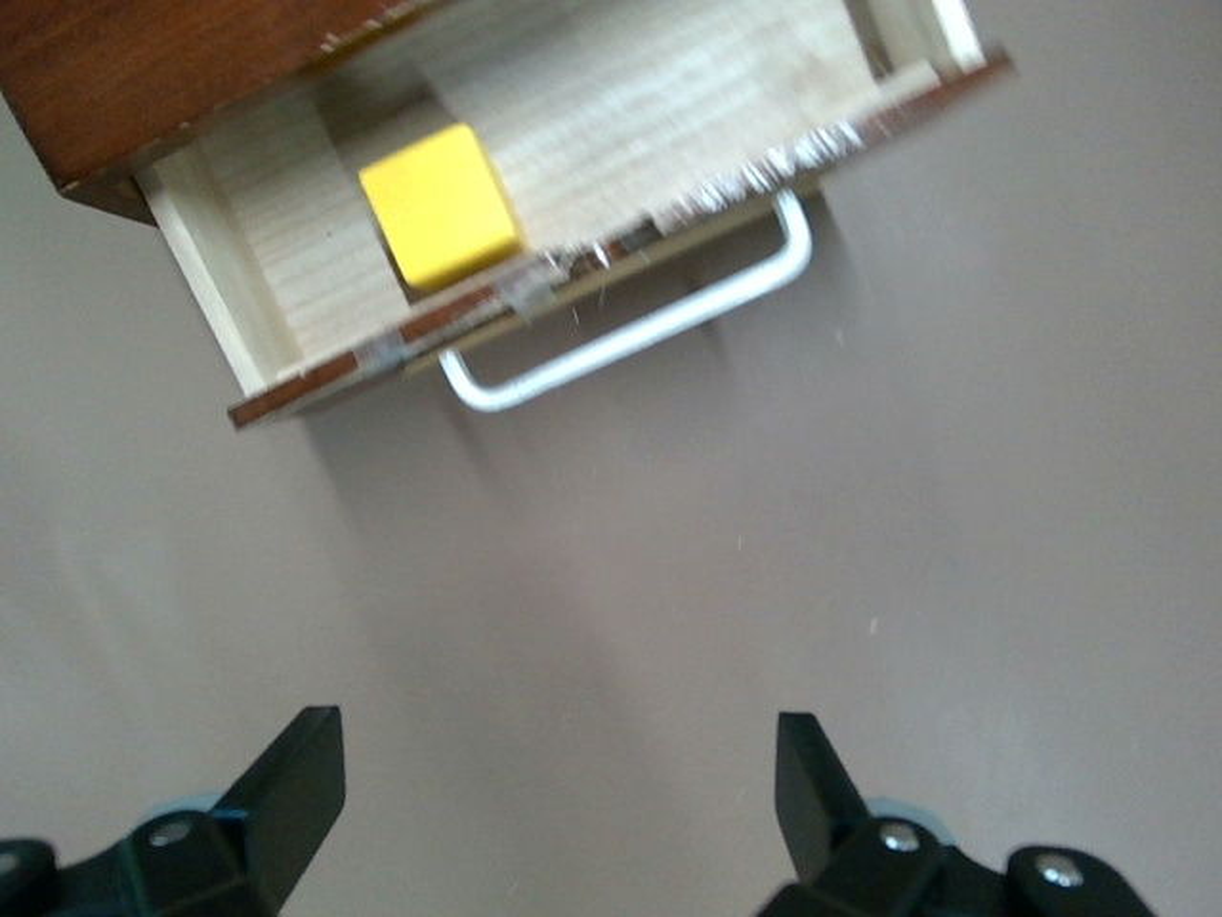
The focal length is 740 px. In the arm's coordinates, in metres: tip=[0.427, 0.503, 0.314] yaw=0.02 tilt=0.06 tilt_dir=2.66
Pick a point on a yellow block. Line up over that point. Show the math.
Yellow block: at (440, 199)
Spot straight below the gripper: (620, 510)
Error right in the image ≈ -0.064 m
Error up in the image ≈ 0.153 m
Image right, in the arm's axes = (cos(yaw), sin(yaw)) = (cos(0.02), sin(0.02)) = (1.000, 0.020)
Image up, in the arm's axes = (-sin(yaw), cos(yaw)) = (-0.020, 1.000)
Move = error right · image right + error up · image up = -0.064 · (1.000, 0.020) + 0.153 · (-0.020, 1.000) = (-0.067, 0.152) m
Target = tip + move = (0.427, 0.503) + (-0.067, 0.152) = (0.360, 0.655) m
Length of the move = √((-0.067)² + 0.152²) = 0.166 m
Lined up before the move (within 0.02 m)? 0.166 ≥ 0.02, so no
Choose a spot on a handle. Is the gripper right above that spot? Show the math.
Handle: at (778, 268)
Spot straight below the gripper: (620, 510)
Error right in the image ≈ 0.075 m
Error up in the image ≈ 0.127 m
Image right, in the arm's axes = (cos(yaw), sin(yaw)) = (cos(0.02), sin(0.02)) = (1.000, 0.020)
Image up, in the arm's axes = (-sin(yaw), cos(yaw)) = (-0.020, 1.000)
Move = error right · image right + error up · image up = 0.075 · (1.000, 0.020) + 0.127 · (-0.020, 1.000) = (0.072, 0.129) m
Target = tip + move = (0.427, 0.503) + (0.072, 0.129) = (0.499, 0.632) m
Length of the move = √(0.072² + 0.129²) = 0.148 m
Lined up (within 0.02 m)? 0.148 ≥ 0.02, so no
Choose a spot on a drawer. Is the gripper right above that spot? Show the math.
Drawer: at (642, 125)
Spot straight below the gripper: (620, 510)
Error right in the image ≈ 0.018 m
Error up in the image ≈ 0.198 m
Image right, in the arm's axes = (cos(yaw), sin(yaw)) = (cos(0.02), sin(0.02)) = (1.000, 0.020)
Image up, in the arm's axes = (-sin(yaw), cos(yaw)) = (-0.020, 1.000)
Move = error right · image right + error up · image up = 0.018 · (1.000, 0.020) + 0.198 · (-0.020, 1.000) = (0.014, 0.198) m
Target = tip + move = (0.427, 0.503) + (0.014, 0.198) = (0.441, 0.701) m
Length of the move = √(0.014² + 0.198²) = 0.198 m
Lined up (within 0.02 m)? 0.198 ≥ 0.02, so no
